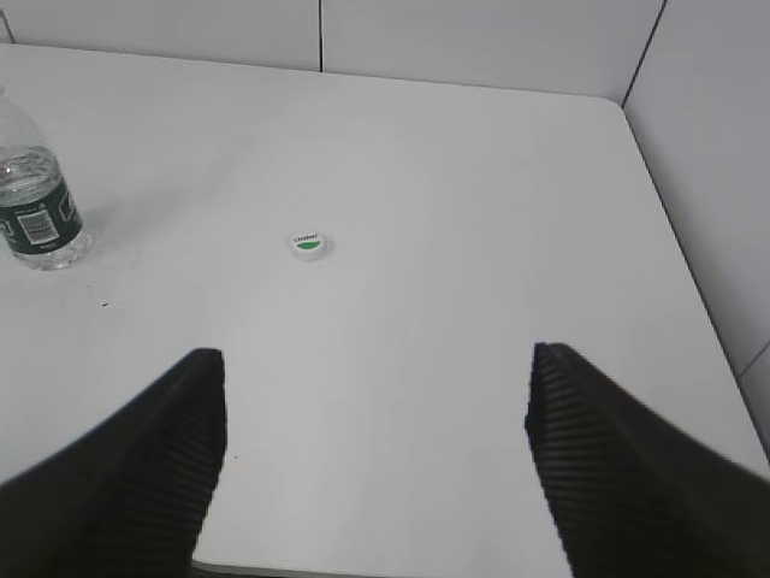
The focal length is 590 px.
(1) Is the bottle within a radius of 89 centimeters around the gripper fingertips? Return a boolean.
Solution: True
